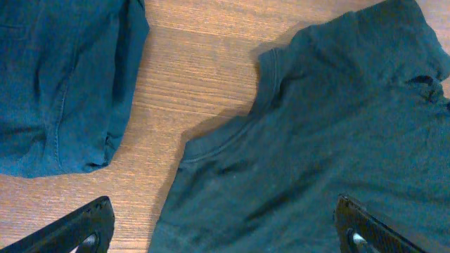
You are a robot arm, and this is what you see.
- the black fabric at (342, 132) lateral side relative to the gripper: Right.
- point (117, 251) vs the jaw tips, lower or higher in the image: Lower.
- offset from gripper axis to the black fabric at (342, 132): Right by 14 centimetres / down by 6 centimetres.
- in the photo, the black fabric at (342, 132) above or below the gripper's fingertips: Above.
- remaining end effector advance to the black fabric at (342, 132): 18 centimetres.
